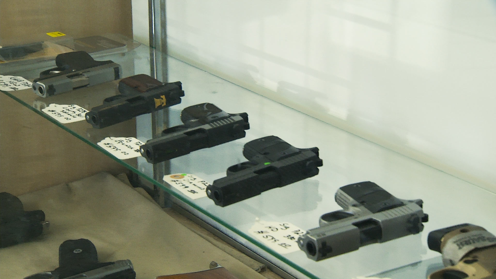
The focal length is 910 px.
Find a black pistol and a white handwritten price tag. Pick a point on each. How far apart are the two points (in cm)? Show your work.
Black pistol: pixel (362, 221), depth ≈ 88.0 cm
White handwritten price tag: pixel (277, 235), depth ≈ 91.3 cm
Offset across the image ≈ 8.3 cm
Depth offset = 91.3 − 88.0 = 3.3 cm
Total distance = √(offset across the image² + depth offset²) = √(8.3² + 3.3²) = 8.9 cm
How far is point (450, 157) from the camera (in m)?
1.051
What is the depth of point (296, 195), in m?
1.003
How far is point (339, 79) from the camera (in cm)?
116.8
